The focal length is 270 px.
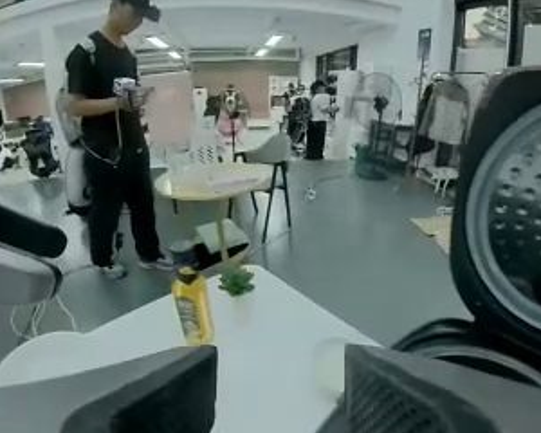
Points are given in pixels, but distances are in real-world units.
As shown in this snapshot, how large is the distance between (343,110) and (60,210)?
179.40 inches

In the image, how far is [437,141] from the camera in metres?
3.20

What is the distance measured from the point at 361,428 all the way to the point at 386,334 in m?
1.50

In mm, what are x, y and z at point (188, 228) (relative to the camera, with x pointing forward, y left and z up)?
(2336, 718, -103)

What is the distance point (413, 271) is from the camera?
70.68 inches

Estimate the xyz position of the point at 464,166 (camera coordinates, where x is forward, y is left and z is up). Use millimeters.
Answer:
(213, -176, 45)

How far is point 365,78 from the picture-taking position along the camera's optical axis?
165.27 inches

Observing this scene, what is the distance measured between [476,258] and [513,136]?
5.01 inches

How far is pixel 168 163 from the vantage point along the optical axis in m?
1.28

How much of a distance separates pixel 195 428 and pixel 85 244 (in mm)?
2510

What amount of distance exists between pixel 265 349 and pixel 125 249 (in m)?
1.93

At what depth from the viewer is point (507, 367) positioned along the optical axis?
20.1 cm

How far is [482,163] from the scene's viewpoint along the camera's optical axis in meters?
0.20

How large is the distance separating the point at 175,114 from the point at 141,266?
3.644ft

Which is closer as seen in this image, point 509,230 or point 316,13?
point 509,230

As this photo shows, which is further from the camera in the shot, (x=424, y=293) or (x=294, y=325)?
(x=424, y=293)

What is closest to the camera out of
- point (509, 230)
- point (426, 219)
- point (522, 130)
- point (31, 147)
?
point (522, 130)

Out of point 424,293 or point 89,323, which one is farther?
point 424,293

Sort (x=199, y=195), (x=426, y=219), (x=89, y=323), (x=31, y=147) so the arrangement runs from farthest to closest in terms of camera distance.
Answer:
(x=31, y=147) → (x=426, y=219) → (x=89, y=323) → (x=199, y=195)

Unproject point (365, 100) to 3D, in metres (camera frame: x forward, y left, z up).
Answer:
(3.942, -1.483, 1.838)

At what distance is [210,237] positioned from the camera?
5.174 ft

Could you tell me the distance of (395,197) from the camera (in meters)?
2.98

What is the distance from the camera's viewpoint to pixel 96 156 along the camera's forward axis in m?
1.26
